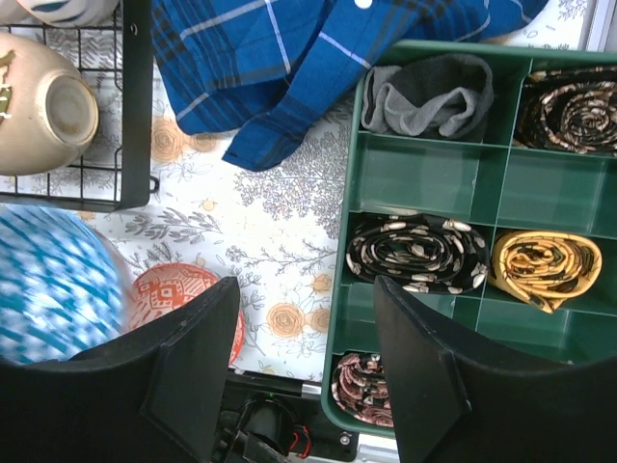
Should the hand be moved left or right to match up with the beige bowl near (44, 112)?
Left.
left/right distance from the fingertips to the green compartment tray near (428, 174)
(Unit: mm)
Right by 111 millimeters.
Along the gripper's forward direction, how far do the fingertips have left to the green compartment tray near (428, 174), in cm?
18.8 centimeters.
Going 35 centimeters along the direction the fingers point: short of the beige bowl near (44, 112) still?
No.
